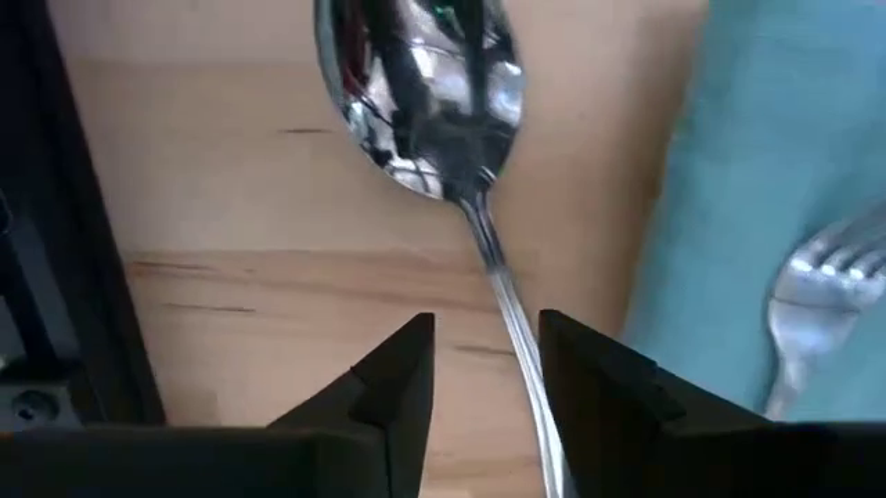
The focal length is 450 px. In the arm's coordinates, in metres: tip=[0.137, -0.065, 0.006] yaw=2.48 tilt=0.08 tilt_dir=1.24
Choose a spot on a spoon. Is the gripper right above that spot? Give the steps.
Spoon: at (440, 103)
Spot straight below the gripper: (481, 296)
Gap right in the picture ≈ -0.011 m
Gap up in the picture ≈ 0.051 m
Picture right, in the arm's axes = (cos(yaw), sin(yaw)) = (cos(2.48), sin(2.48)) = (-0.789, 0.614)
Picture up, in the arm's axes = (-sin(yaw), cos(yaw)) = (-0.614, -0.789)
Move = gap right × picture right + gap up × picture up = -0.011 × (-0.789, 0.614) + 0.051 × (-0.614, -0.789) = (-0.023, -0.047) m
Goal = tip + move = (0.137, -0.065) + (-0.023, -0.047) = (0.114, -0.112) m
Length of the move = √((-0.023)² + (-0.047)²) = 0.052 m
Lined up (within 0.02 m)? 0.052 ≥ 0.02, so no
